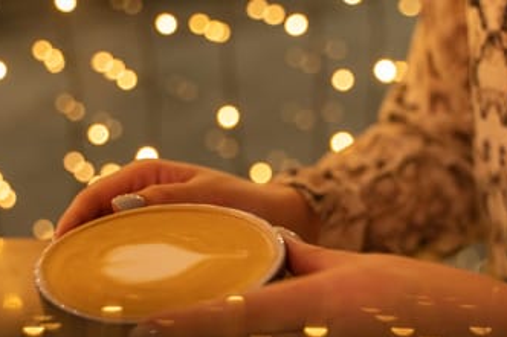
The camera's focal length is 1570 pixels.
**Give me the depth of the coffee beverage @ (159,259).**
About 60.6 cm.

